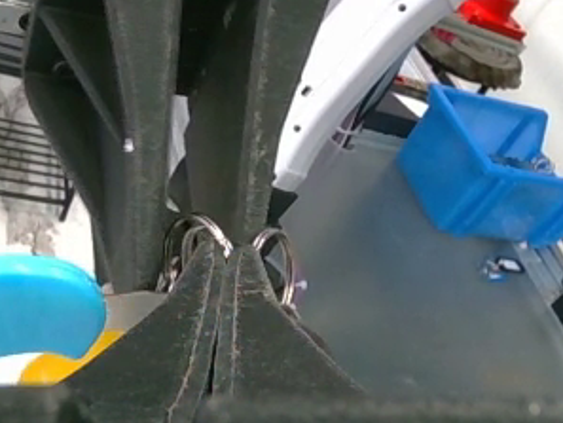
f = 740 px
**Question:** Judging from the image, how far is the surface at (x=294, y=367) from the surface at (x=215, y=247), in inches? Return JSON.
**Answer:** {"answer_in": 2.4}

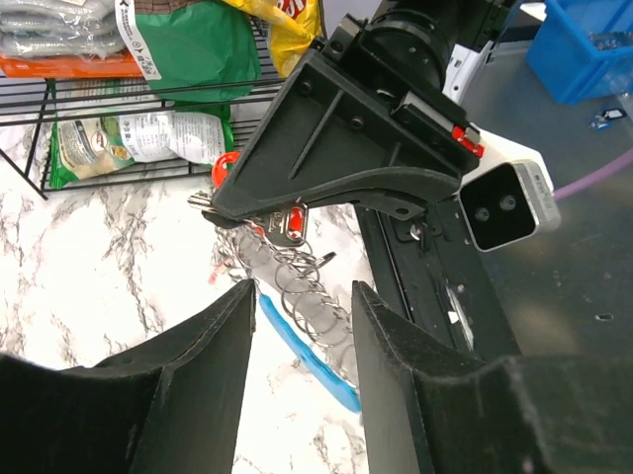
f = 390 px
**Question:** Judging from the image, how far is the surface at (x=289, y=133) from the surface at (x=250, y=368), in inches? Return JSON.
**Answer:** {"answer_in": 14.5}

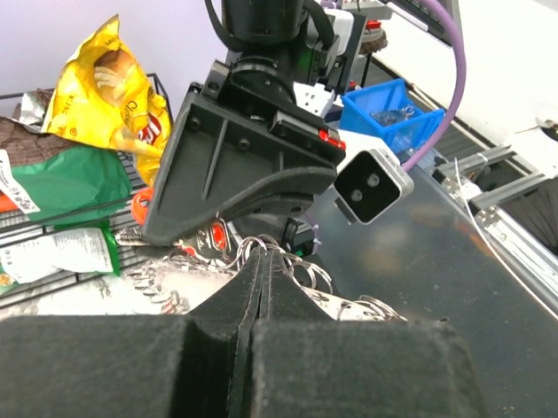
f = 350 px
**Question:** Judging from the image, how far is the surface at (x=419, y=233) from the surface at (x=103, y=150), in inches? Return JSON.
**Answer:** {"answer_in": 23.8}

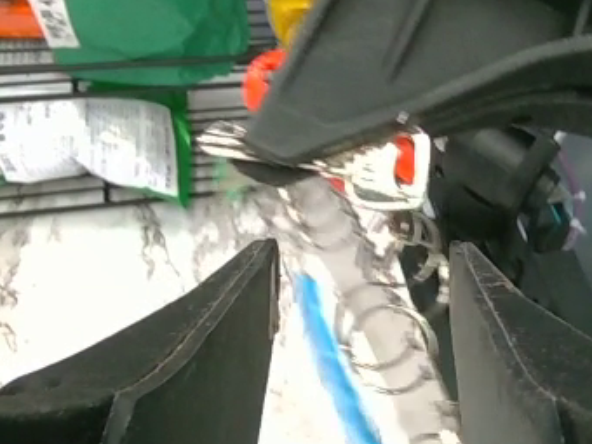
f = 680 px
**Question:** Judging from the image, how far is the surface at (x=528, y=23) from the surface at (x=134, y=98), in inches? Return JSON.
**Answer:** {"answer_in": 16.6}

